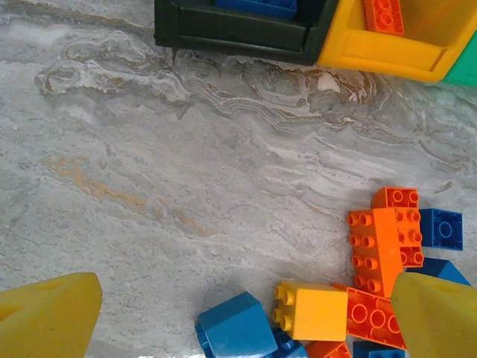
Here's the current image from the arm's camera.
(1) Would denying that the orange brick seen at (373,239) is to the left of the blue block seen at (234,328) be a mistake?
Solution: No
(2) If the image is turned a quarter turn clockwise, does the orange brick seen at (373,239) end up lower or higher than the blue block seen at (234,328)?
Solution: Lower
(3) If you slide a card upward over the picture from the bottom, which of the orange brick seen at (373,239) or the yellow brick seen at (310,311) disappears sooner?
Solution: The yellow brick
